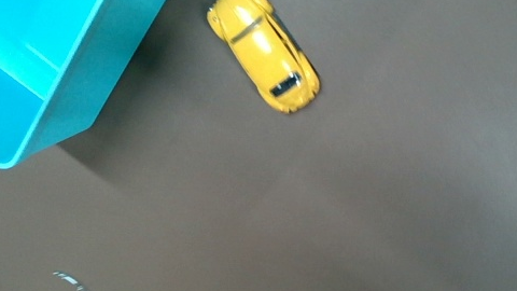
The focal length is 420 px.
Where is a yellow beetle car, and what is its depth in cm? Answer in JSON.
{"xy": [241, 16], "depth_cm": 31.4}
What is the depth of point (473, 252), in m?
0.369
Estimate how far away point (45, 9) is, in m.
0.355
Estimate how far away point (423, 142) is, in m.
0.348
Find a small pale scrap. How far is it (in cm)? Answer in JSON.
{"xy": [63, 275], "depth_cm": 42.3}
